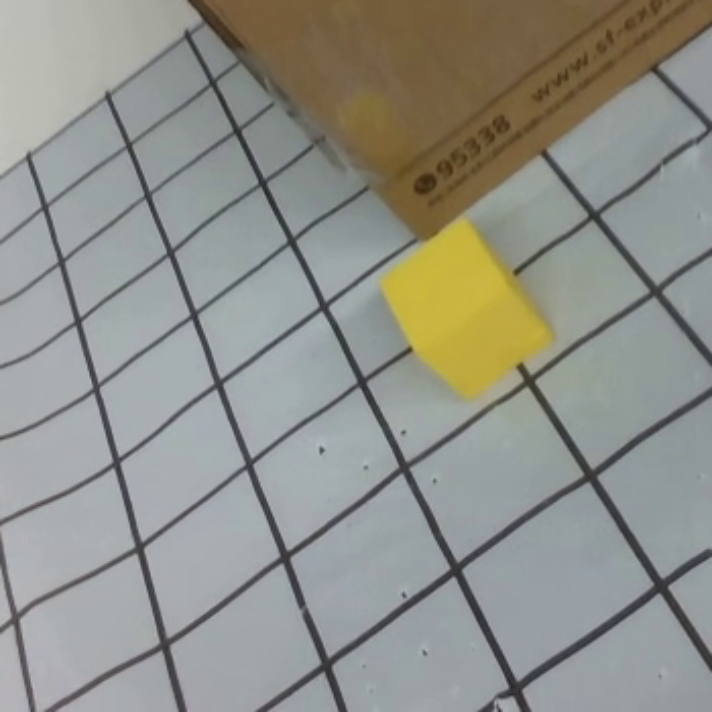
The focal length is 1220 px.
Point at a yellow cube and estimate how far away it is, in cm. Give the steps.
Position in the image: (460, 306)
Opposite edges: (419, 250), (505, 371)
Span in the image = sqrt((505 - 419)^2 + (371 - 250)^2) = 148 px
Real span ≈ 4.7 cm
Distance = focal length * real span / span in the image = 1220 * 4.7 / 148 = 38.7 cm
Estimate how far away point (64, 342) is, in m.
0.508
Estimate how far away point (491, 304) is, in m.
0.371
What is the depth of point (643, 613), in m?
0.331
